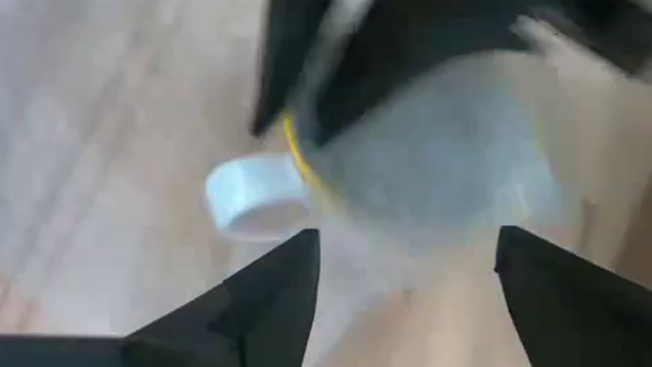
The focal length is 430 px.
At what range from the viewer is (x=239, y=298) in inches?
2.74

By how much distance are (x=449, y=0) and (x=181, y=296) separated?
0.189m

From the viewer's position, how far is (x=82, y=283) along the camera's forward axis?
0.718 feet

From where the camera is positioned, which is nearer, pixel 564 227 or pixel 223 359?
pixel 223 359

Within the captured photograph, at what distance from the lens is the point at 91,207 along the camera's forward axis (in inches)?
8.80

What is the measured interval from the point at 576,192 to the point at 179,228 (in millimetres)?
280

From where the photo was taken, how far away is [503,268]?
101 millimetres

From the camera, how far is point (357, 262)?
0.260 meters

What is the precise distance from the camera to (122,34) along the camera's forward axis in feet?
0.776

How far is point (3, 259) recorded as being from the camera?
0.211 meters

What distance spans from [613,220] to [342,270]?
0.736 ft

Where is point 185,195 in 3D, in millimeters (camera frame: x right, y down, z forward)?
(-74, 6, 236)

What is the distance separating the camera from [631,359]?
0.058 m

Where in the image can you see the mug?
(433, 155)

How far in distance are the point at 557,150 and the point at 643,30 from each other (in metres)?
0.193

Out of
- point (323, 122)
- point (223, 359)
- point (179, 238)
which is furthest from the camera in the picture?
point (179, 238)

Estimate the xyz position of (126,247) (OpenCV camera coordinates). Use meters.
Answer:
(-0.099, 0.032, 0.226)

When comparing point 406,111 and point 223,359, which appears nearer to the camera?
point 223,359
